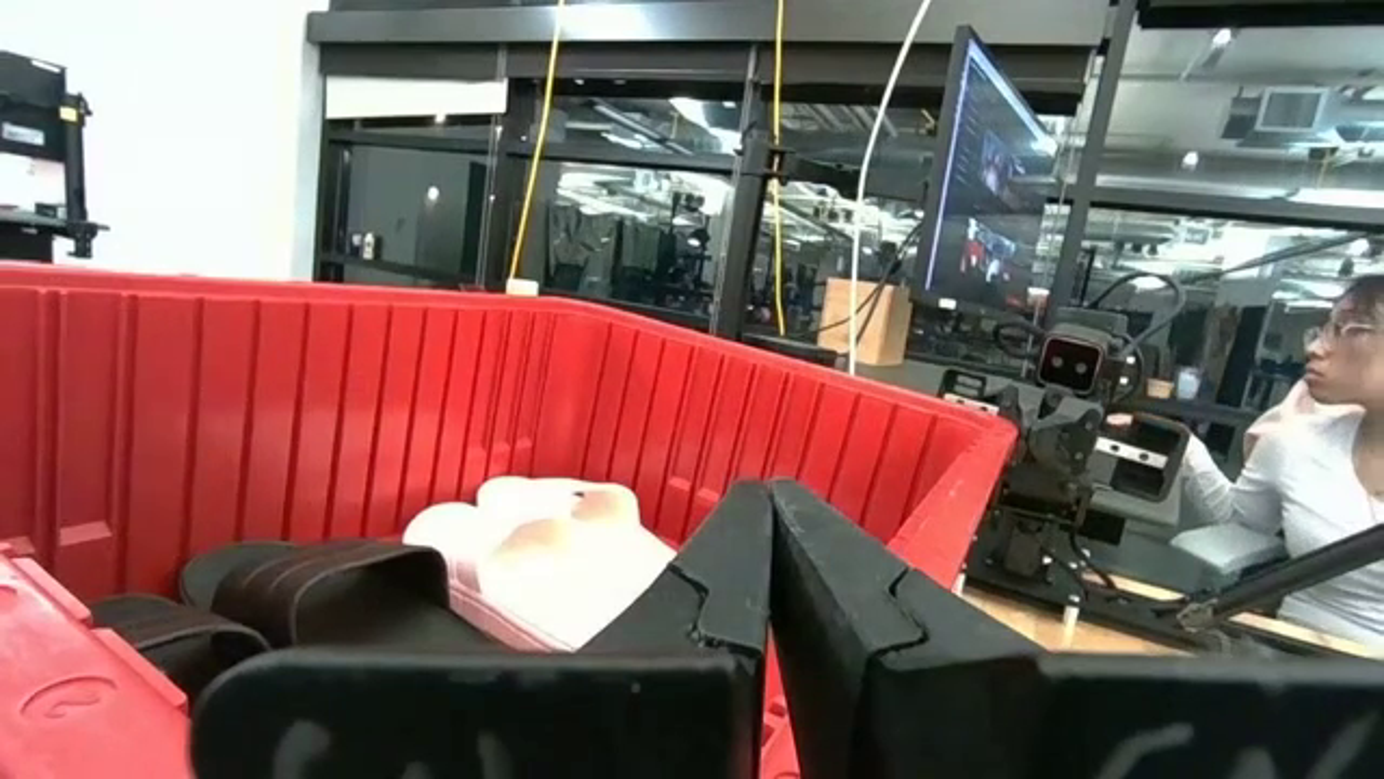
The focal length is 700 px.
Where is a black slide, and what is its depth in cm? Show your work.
Position in the image: (342, 593)
Edge pixels: (184, 591), (448, 595)
Apparent size = √((448 − 184)² + (595 − 591)²) = 264 px
Actual size ≈ 14.6 cm
Distance from the camera = focal length × actual size / apparent size = 700 × 14.6 / 264 = 38.7 cm
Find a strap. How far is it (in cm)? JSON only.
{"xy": [262, 593], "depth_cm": 37.0}
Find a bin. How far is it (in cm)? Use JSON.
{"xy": [232, 410], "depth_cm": 43.0}
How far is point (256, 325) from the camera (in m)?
0.431
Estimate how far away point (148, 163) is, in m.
4.141
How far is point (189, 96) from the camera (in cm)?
428.3
